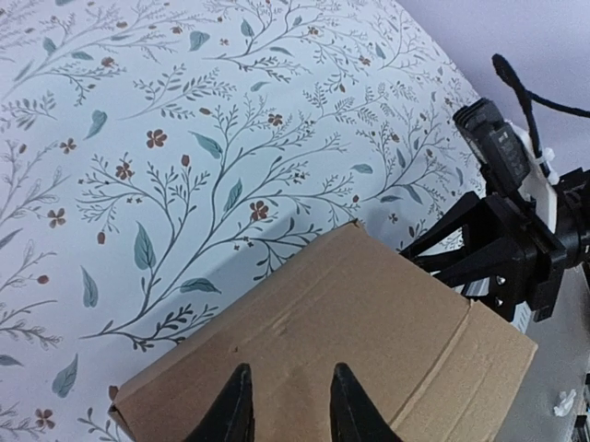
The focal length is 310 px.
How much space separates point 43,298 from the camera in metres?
0.15

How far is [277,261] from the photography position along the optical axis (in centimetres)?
22.7

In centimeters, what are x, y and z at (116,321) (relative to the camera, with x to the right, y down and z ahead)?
(-10.9, 6.6, 16.8)

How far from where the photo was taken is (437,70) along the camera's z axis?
44.8cm

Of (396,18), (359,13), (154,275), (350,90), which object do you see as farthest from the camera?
(396,18)

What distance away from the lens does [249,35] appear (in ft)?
0.96

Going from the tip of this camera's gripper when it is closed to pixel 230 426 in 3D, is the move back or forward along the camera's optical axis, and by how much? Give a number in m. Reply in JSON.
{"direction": "back", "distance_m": 0.033}

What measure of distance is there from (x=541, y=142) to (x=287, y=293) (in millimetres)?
645

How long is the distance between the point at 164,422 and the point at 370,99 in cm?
34.8

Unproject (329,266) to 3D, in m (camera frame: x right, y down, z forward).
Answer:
(0.021, 0.028, 0.175)

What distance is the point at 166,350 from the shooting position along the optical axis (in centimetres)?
17.5

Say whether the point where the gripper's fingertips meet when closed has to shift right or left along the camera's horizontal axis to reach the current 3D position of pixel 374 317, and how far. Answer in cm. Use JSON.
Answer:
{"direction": "right", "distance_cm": 4.2}

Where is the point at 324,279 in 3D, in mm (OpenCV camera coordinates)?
(17, 34, 168)

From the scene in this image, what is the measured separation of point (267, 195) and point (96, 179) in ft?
0.42

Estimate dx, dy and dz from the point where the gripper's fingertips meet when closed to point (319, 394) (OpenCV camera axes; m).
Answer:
(0.012, 0.026, 0.030)

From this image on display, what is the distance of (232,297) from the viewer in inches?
8.06

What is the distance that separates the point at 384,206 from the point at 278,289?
0.537 feet

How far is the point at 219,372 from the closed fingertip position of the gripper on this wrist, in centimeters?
5.3

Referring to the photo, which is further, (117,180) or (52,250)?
(117,180)

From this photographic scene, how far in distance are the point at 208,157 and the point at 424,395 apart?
209mm

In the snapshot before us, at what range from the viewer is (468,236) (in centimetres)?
21.5

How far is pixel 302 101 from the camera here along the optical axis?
11.37 inches

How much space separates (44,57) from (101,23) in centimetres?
6.6

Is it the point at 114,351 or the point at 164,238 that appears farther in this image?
the point at 164,238

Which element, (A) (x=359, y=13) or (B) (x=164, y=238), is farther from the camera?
(A) (x=359, y=13)

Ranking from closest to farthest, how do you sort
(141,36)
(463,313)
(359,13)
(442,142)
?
(463,313), (141,36), (442,142), (359,13)

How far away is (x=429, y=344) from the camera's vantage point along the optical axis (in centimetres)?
13.8
